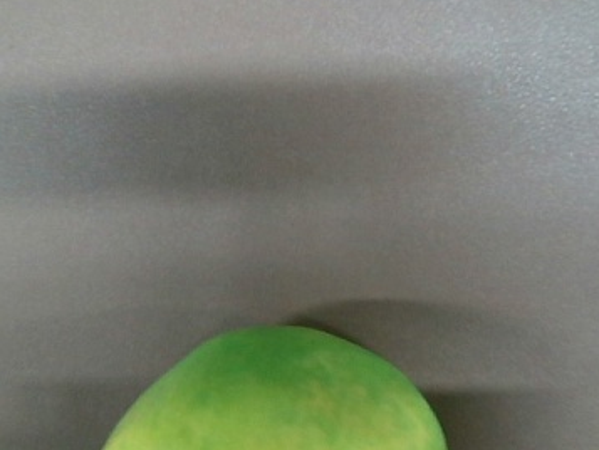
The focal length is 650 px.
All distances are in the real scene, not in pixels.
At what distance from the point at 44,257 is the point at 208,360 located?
7.5 cm

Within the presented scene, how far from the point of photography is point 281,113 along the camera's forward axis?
0.169 m

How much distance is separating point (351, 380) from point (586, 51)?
9.8 cm

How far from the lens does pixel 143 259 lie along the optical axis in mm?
181

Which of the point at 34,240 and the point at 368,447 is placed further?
the point at 34,240

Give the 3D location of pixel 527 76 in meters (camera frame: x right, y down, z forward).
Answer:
(0.056, -0.037, 0.159)

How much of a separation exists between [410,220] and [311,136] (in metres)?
0.034

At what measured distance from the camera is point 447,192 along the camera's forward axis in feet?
0.546

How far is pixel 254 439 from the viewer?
0.117 m

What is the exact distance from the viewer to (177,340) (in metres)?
0.184

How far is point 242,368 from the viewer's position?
0.129 metres

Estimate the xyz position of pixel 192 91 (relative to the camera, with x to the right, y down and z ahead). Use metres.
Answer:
(-0.028, -0.035, 0.172)

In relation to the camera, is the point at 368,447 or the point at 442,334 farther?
the point at 442,334

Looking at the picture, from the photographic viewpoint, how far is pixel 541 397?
172 millimetres

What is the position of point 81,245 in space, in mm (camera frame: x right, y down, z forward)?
(-61, 6, 183)

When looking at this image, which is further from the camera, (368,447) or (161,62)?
(161,62)

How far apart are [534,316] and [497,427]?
33mm

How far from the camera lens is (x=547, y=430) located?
0.568 feet

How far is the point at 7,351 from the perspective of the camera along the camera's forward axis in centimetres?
19.2

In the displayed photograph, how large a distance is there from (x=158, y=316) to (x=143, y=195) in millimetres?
34

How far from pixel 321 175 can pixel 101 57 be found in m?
0.066
